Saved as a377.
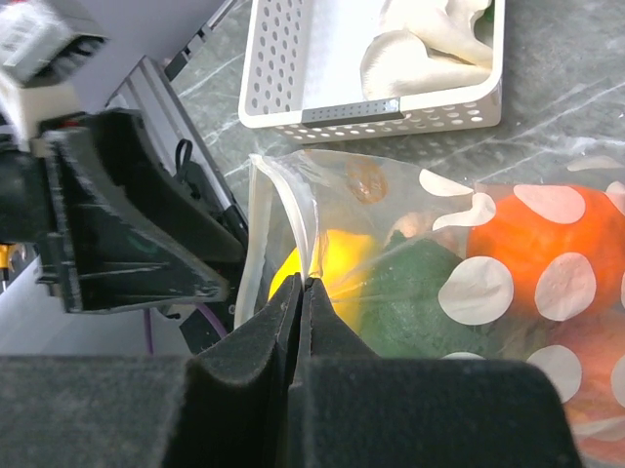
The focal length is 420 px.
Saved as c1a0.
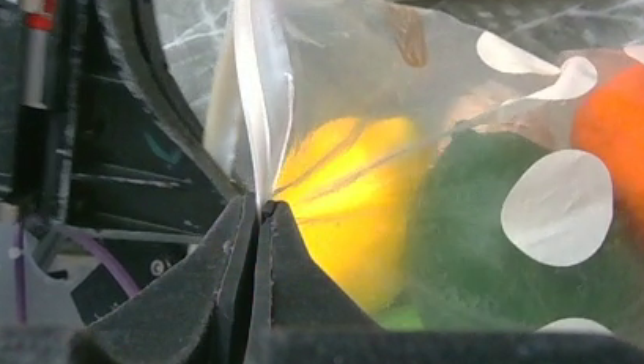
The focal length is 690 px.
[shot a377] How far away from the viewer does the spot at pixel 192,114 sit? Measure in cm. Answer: The spot at pixel 192,114 is at a depth of 51.8 centimetres.
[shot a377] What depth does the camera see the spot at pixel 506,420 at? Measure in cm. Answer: Seen from the camera, the spot at pixel 506,420 lies at a depth of 3.0 centimetres.
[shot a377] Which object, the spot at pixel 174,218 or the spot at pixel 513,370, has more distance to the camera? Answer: Comparing how far the spot at pixel 174,218 and the spot at pixel 513,370 are from the camera, the farther is the spot at pixel 174,218.
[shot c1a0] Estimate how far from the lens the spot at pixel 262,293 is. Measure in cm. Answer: The distance from the camera to the spot at pixel 262,293 is 9.2 centimetres.
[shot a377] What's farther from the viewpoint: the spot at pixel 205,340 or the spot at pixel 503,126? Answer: As for the spot at pixel 205,340 and the spot at pixel 503,126, the farther away is the spot at pixel 205,340.
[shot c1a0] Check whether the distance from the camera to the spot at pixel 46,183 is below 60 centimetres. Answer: yes
